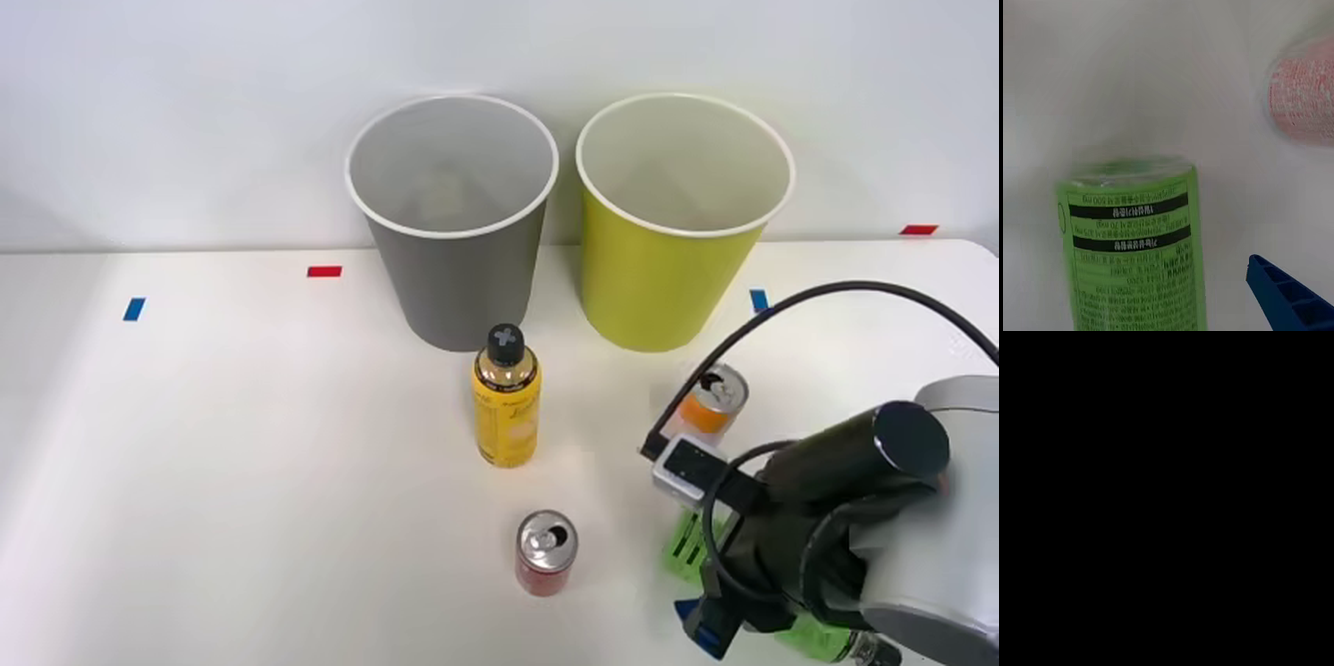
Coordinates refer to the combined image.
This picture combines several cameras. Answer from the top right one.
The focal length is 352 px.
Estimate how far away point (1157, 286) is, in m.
0.135
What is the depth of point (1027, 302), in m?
0.198
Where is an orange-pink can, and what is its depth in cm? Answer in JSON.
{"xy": [1308, 100], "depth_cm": 14.9}
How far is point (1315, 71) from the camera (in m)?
0.146
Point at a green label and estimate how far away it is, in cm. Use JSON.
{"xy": [1138, 292], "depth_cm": 13.4}
